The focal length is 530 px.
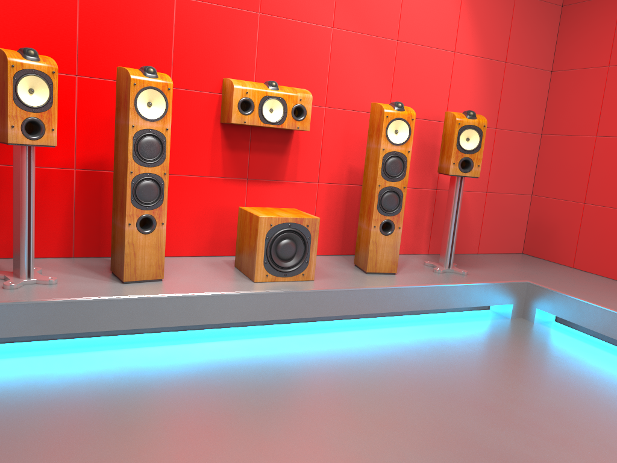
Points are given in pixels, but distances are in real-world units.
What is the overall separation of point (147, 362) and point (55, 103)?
1.22m

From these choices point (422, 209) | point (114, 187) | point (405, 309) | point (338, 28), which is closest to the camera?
point (114, 187)

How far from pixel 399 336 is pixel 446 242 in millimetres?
880

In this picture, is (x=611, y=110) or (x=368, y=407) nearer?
(x=368, y=407)

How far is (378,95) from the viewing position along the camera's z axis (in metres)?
3.66

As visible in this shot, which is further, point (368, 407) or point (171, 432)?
point (368, 407)

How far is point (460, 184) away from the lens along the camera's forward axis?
349cm

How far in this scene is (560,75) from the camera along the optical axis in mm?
4222

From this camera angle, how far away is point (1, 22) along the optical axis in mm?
2674

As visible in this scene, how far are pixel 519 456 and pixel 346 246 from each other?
6.83 ft

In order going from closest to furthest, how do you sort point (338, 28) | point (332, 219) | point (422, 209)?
point (338, 28), point (332, 219), point (422, 209)

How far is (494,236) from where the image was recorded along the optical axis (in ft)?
14.3

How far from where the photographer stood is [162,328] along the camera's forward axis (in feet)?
8.91

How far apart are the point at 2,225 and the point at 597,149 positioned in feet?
13.0

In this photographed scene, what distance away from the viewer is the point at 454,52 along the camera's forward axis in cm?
387

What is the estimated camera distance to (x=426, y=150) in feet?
12.9

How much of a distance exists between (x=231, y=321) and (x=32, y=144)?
47.7 inches

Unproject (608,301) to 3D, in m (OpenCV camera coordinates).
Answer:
(1.78, 0.41, 3.18)

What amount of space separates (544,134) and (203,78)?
2.82 metres

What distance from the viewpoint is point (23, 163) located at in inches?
93.8

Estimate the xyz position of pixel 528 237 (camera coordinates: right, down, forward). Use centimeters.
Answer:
(185, 5, 449)

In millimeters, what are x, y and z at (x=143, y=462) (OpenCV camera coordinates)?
(-510, 711, 1648)

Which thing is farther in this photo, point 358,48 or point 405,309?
point 358,48
